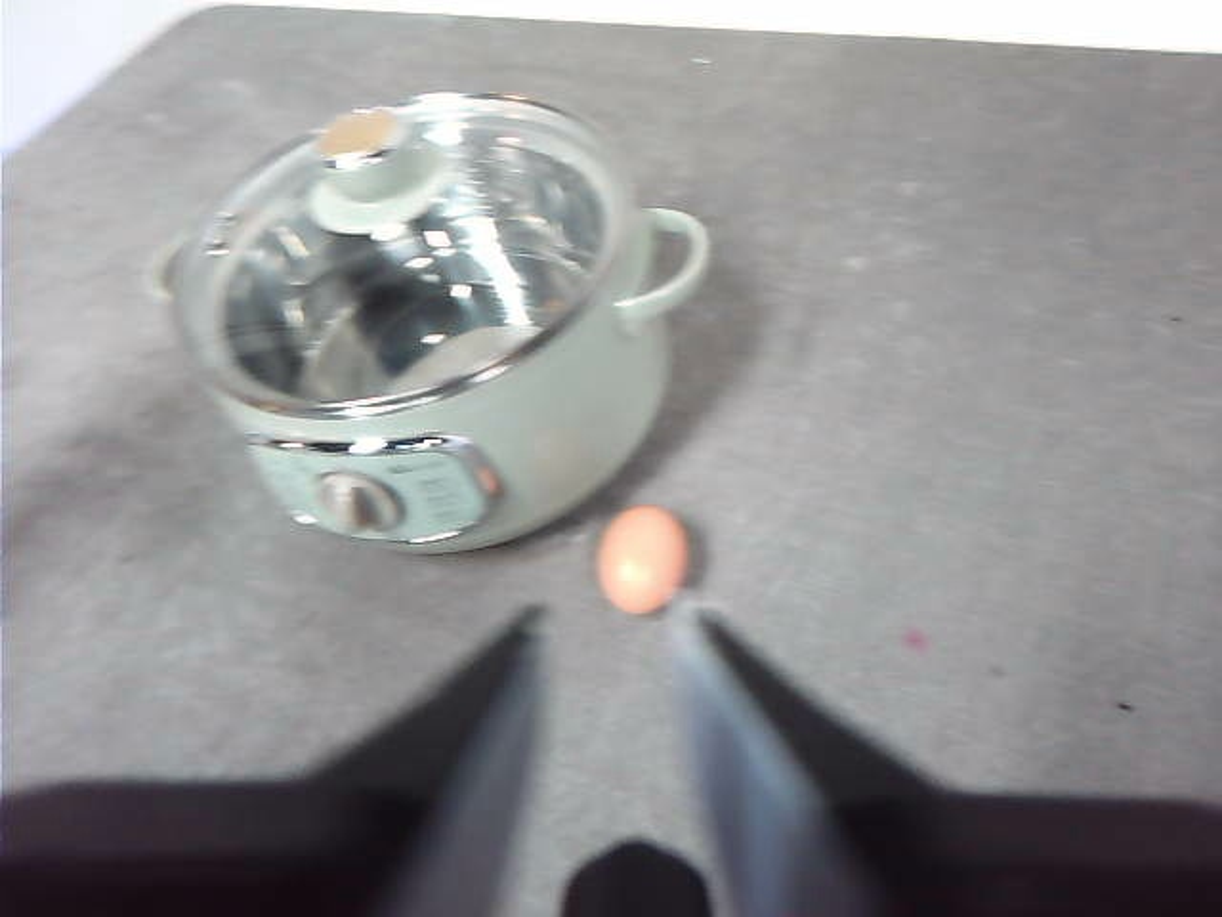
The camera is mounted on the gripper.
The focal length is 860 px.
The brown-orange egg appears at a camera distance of 42.2 centimetres.
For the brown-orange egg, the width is 4.5 centimetres.
